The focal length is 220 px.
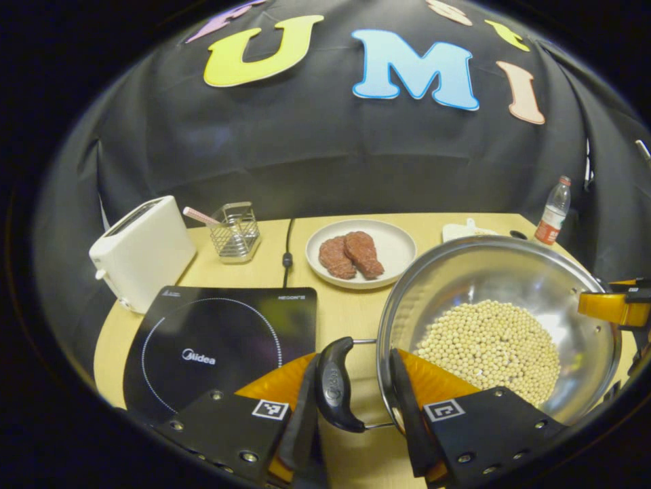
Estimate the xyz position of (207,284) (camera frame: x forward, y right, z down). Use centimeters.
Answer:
(40.3, -25.1, 9.3)

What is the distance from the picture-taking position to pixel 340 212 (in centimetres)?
64.9

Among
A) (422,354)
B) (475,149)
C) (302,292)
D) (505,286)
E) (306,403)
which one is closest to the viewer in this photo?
(306,403)

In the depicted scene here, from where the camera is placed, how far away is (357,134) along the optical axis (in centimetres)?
50.8

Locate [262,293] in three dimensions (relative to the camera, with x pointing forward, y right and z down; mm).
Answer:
(302, -94, 80)

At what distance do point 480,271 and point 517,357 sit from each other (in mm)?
132

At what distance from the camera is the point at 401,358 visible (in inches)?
4.56

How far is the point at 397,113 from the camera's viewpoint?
0.463 m

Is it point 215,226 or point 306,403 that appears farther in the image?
point 215,226

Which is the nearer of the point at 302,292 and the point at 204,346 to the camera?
the point at 204,346

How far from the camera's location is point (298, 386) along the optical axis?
9.1 centimetres

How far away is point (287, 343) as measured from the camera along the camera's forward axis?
22.7 centimetres

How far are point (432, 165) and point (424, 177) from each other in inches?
1.99

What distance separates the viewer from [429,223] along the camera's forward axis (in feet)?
1.775

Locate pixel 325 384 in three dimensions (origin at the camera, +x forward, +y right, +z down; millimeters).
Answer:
(97, -3, 88)

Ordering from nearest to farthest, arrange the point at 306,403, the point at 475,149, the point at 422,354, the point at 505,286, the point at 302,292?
1. the point at 306,403
2. the point at 422,354
3. the point at 505,286
4. the point at 302,292
5. the point at 475,149

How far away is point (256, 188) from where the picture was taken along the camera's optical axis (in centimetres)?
59.1

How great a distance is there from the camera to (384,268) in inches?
15.89

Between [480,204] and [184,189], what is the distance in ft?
3.214

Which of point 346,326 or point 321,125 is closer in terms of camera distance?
point 346,326

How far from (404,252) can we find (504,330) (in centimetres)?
28.0

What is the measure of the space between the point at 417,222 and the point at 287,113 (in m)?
0.490

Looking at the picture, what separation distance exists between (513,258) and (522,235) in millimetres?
419
